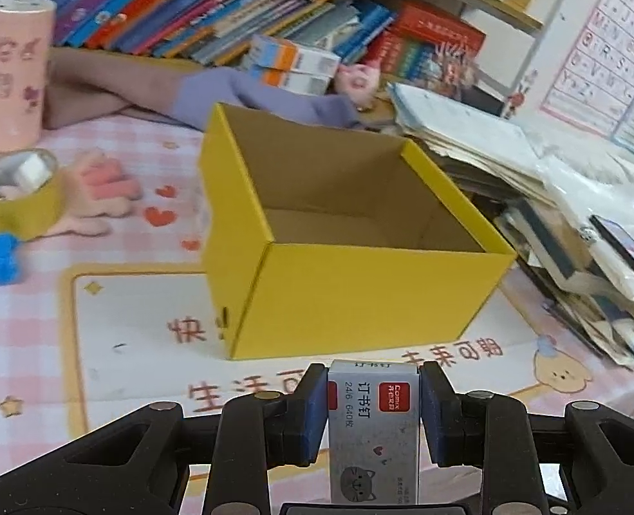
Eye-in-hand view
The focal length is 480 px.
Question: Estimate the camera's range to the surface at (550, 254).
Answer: 59.6 centimetres

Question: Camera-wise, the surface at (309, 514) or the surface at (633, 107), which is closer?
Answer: The surface at (309, 514)

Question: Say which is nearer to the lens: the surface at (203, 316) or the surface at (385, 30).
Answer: The surface at (203, 316)

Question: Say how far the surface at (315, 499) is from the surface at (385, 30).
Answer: 78.5 centimetres

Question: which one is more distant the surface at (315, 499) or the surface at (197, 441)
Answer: The surface at (315, 499)

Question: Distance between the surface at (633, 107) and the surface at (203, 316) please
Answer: 181.7 centimetres

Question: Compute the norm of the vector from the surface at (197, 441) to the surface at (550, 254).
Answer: 60.8 centimetres

